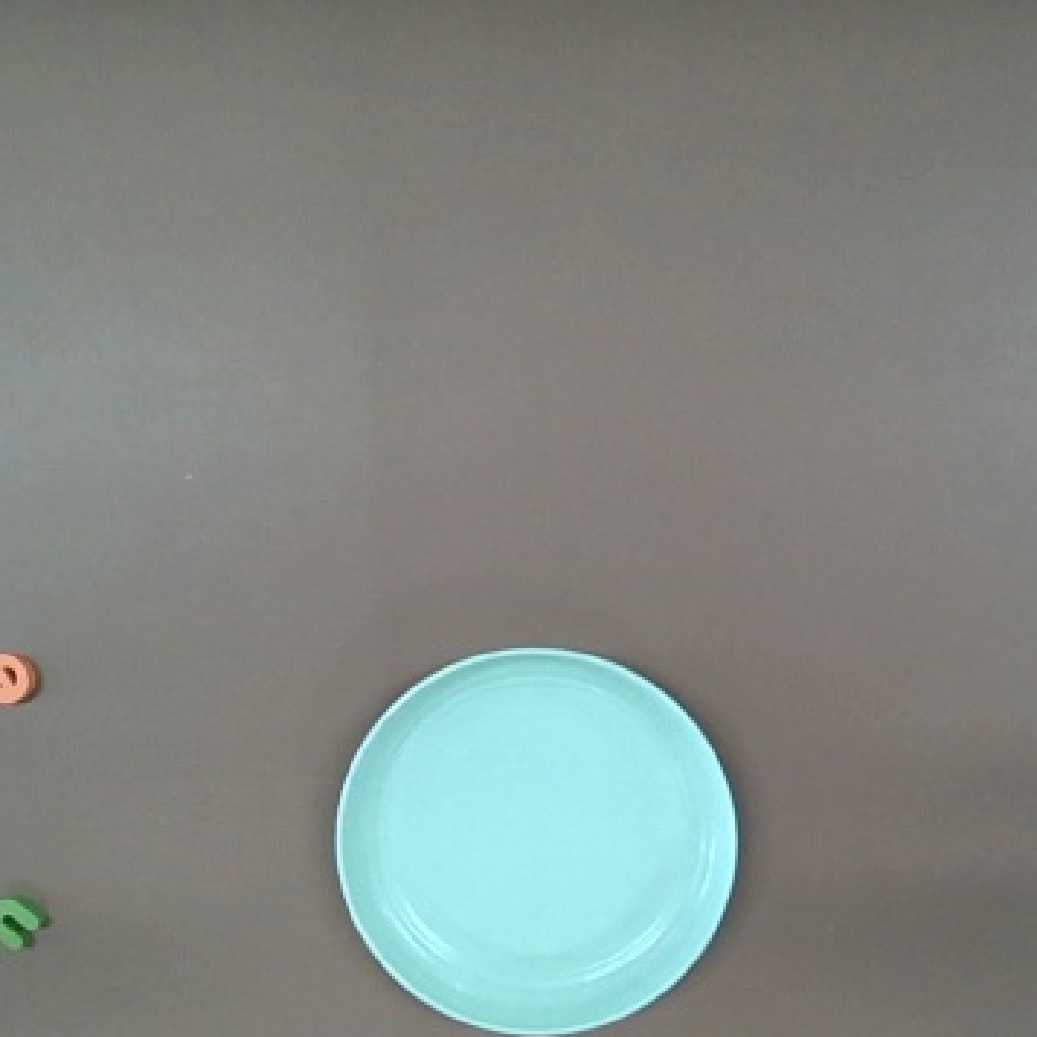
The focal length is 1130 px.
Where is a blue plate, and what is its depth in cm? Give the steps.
Location: (535, 840)
Edges: (338, 842), (736, 842)
Apparent span = 736 - 338 = 398 px
Actual span ≈ 19.9 cm
Distance = focal length * actual span / apparent span = 1130 * 19.9 / 398 = 56.5 cm
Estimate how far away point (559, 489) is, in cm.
55.7
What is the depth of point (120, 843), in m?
0.58
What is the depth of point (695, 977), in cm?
58.9
